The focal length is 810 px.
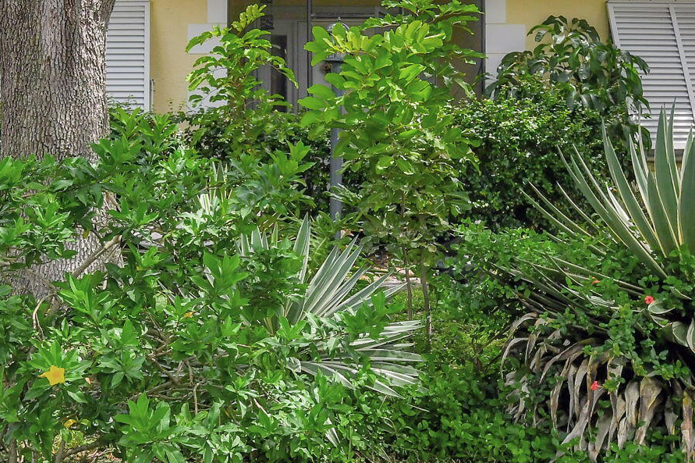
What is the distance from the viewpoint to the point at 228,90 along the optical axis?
16.8 feet

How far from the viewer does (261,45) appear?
518 cm

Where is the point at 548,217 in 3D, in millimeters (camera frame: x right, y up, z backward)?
(1047, 98, -4635)

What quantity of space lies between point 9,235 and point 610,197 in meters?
2.81

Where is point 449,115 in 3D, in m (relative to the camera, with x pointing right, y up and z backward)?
(0.50, 0.60, -4.26)

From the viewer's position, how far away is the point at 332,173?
248 inches

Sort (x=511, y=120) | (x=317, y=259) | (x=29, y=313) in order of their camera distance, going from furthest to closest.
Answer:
(x=511, y=120) → (x=317, y=259) → (x=29, y=313)

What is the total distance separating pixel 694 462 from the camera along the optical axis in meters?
3.47

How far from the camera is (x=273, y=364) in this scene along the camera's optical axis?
9.53ft

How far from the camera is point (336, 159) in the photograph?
557 cm

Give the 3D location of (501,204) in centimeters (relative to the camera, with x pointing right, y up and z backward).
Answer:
(131, 26, -748)

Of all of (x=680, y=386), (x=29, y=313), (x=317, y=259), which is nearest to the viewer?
(x=29, y=313)

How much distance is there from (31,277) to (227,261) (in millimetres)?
2385

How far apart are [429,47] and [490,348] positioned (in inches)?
65.9

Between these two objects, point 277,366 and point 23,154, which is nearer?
point 277,366

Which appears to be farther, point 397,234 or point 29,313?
point 397,234

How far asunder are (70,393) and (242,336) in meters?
0.61

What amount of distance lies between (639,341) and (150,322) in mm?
2014

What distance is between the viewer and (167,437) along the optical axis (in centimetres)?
254

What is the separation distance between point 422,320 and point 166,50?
205 inches

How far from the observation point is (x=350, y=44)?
409 centimetres

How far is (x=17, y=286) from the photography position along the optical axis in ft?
15.3

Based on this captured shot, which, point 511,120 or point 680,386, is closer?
point 680,386
